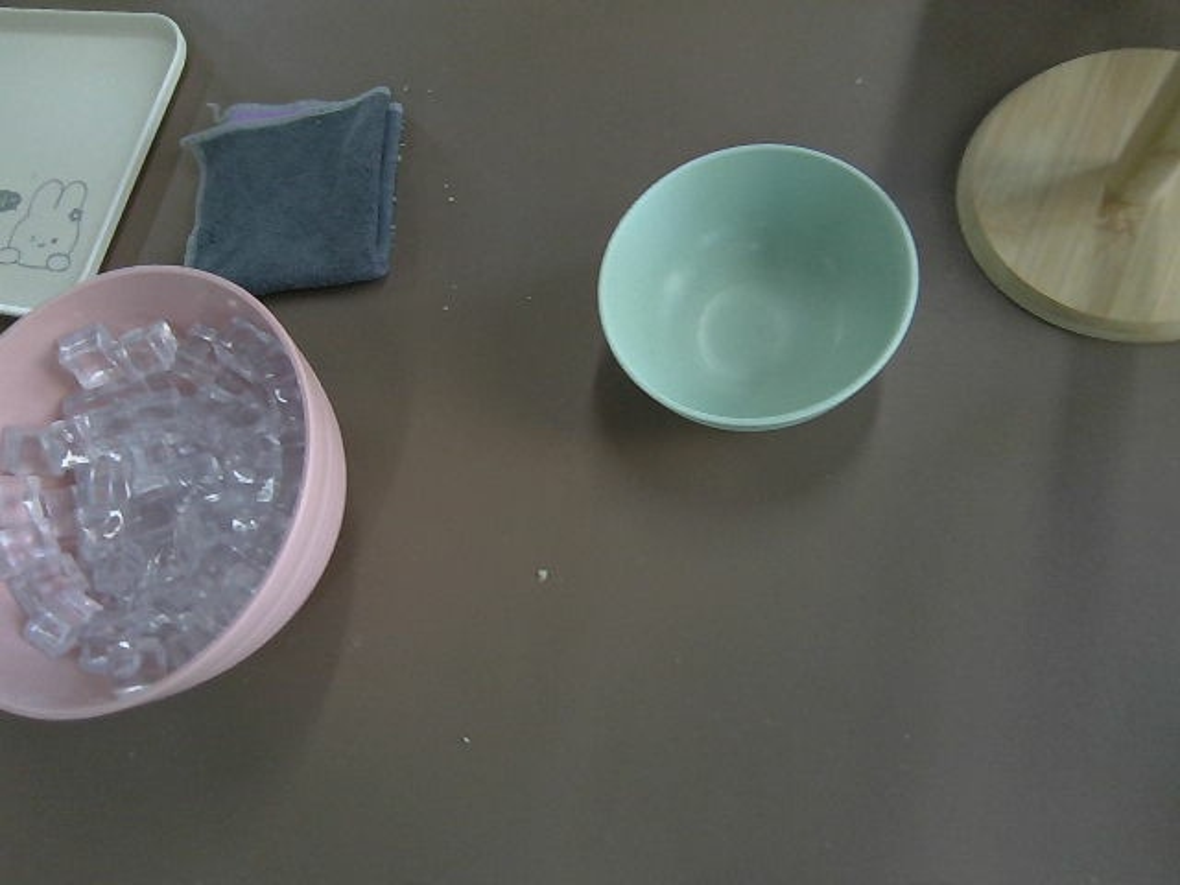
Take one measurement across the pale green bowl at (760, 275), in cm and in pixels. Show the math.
Real size: about 13.3 cm
Opposite edges: (600, 286), (917, 286)
Apparent size = 917 - 600 = 317 px
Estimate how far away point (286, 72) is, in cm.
53.7
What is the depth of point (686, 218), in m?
0.40
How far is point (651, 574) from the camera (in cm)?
39.4
